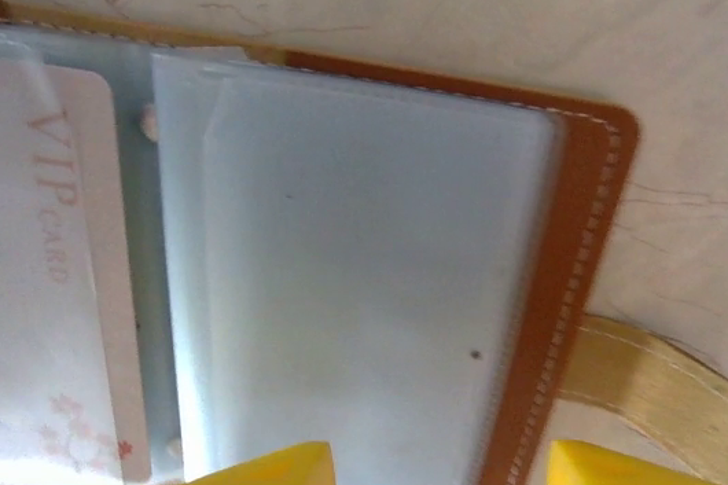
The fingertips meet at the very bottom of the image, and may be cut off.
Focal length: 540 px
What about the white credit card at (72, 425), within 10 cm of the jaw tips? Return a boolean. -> true
